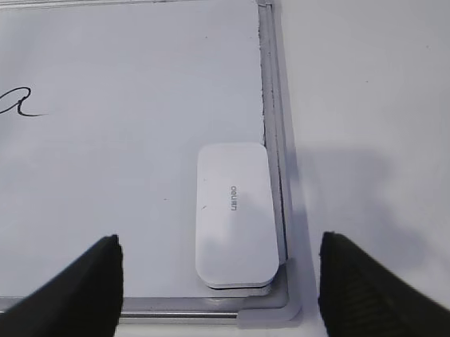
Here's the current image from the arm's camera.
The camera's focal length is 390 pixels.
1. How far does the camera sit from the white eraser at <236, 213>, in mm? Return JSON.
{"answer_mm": 314}
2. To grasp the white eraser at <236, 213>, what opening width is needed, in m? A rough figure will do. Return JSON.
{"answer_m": 0.06}
